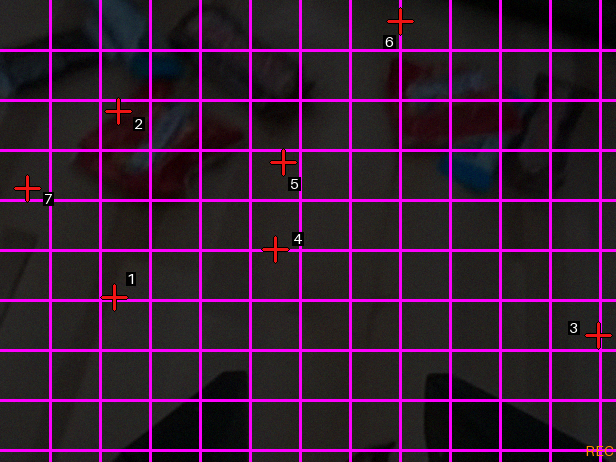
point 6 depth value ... 0.485 meters
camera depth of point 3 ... 0.374 meters
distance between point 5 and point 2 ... 0.099 meters
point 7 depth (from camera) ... 0.340 meters
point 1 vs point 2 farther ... point 2
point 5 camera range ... 0.390 meters
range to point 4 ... 0.356 meters
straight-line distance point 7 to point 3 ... 0.325 meters
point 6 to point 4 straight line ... 0.222 meters
